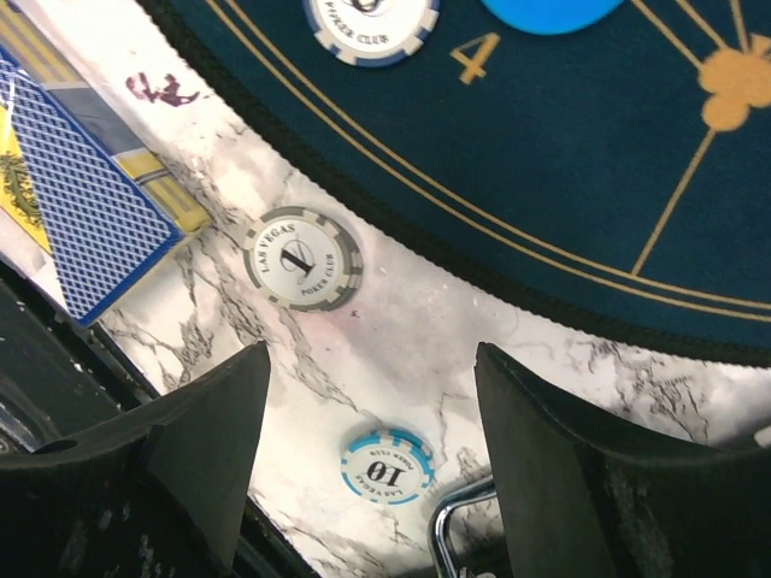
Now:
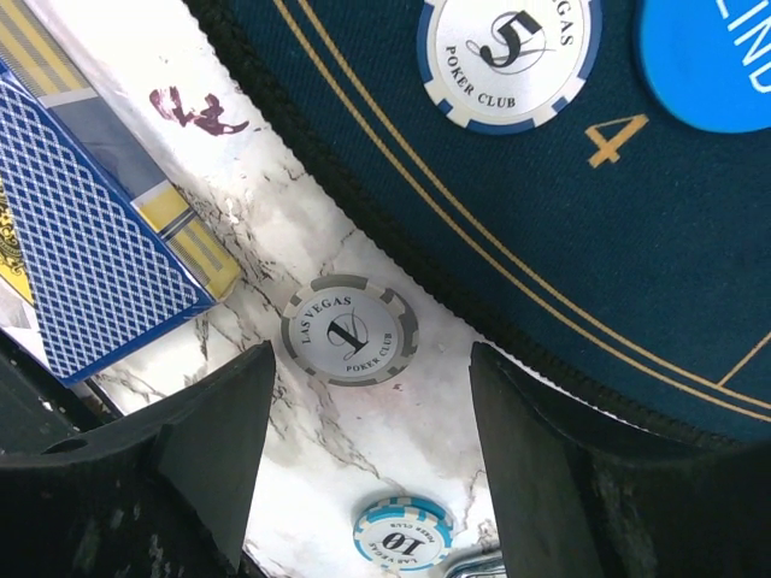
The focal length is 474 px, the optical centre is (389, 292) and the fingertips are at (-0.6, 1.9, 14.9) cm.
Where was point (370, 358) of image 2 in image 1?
[319, 279]
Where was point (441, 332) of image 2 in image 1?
[380, 255]
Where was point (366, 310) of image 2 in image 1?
[308, 234]
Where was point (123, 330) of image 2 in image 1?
[119, 269]
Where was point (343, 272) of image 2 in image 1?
[286, 205]
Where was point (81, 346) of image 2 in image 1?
[89, 287]
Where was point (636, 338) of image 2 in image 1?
[544, 236]
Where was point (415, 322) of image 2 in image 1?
[354, 245]
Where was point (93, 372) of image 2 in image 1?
[101, 313]
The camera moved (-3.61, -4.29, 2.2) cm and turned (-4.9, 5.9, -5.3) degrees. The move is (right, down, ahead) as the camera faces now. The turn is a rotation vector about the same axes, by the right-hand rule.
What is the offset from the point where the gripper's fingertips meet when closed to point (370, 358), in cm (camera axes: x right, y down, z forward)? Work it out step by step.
In image 1: (319, 279)
Lens distortion: small
Corrected for the turn = (319, 279) rotated by (4.9, -5.9, 5.3) degrees = (271, 229)
Shift in y = 229 - 358 = -129 px
Pixels from centre = 229 - 292 = -63 px
Depth = (focal length * move down - pixels from centre * move ahead) / shift = (474 * (-4.29) - (-63) * 2.2) / (-129) = (-2033.46 - (-138.6)) / (-129) = -1894.86 / (-129) = 14.7 cm
Right of the camera = (x - centre x) * depth / focal length = (370 - 389) * 14.7 / 474 = -0.6 cm
Down from the camera = (y - centre y) * depth / focal length = (358 - 292) * 14.7 / 474 = 2.0 cm
From the fingertips = (right, down, depth) - fingertips = (-0.6, 2.0, 14.7) - (-0.6, 1.9, 14.9) = (0.0, 0.1, -0.2) cm
Between the fingers? yes
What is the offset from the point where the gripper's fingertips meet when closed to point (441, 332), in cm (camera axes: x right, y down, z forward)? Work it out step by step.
In image 1: (380, 255)
Lens distortion: small
Corrected for the turn = (380, 255) rotated by (4.9, -5.9, 5.3) degrees = (336, 210)
Shift in y = 210 - 332 = -122 px
Pixels from centre = 210 - 292 = -82 px
Depth = (focal length * move down - pixels from centre * move ahead) / shift = (474 * (-4.29) - (-82) * 2.2) / (-122) = (-2033.46 - (-180.4)) / (-122) = -1853.06 / (-122) = 15.2 cm
Right of the camera = (x - centre x) * depth / focal length = (441 - 389) * 15.2 / 474 = 1.7 cm
Down from the camera = (y - centre y) * depth / focal length = (332 - 292) * 15.2 / 474 = 1.3 cm
From the fingertips = (right, down, depth) - fingertips = (1.7, 1.3, 15.2) - (-0.6, 1.9, 14.9) = (2.3, -0.6, 0.3) cm
Between the fingers? maybe
